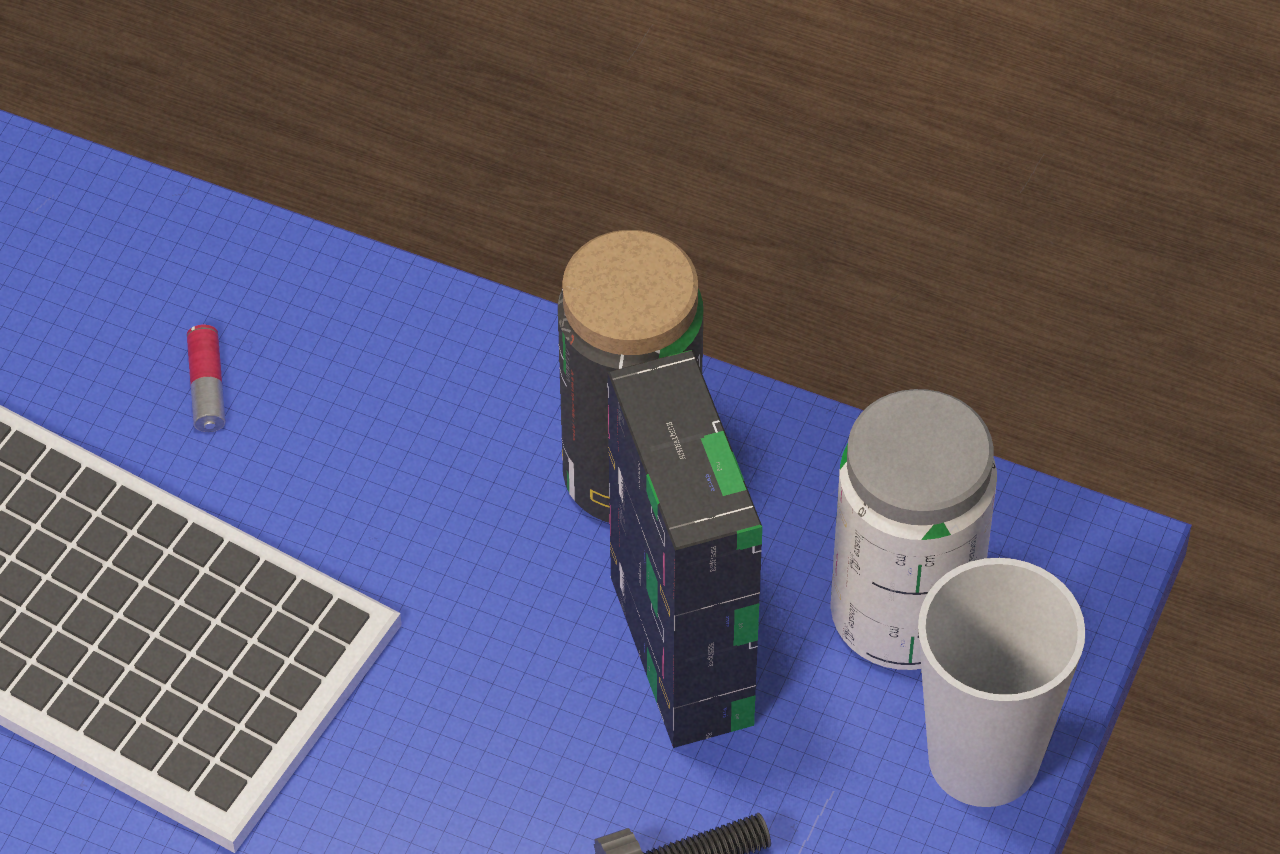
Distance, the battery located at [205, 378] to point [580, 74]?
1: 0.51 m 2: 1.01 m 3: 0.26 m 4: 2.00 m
2
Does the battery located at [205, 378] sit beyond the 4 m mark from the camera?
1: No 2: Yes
1
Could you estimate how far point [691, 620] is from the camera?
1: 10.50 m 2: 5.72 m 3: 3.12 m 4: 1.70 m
4
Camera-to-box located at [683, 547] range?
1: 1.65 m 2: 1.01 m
1
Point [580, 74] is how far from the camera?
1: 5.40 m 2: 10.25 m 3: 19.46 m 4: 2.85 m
4
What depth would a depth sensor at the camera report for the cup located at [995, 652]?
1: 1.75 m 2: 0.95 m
1
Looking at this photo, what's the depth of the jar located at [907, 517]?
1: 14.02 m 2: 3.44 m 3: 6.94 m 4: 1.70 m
4
